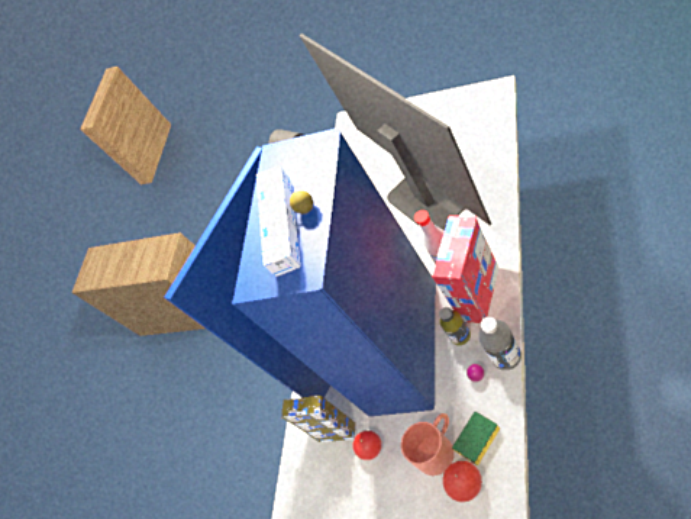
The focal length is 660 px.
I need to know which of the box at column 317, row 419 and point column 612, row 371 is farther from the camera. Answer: point column 612, row 371
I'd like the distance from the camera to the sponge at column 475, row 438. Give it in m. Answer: 1.33 m
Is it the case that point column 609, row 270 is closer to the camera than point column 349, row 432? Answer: no
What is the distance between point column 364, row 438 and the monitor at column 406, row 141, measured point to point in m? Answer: 0.67 m
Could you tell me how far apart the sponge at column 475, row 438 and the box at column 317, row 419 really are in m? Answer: 0.33 m
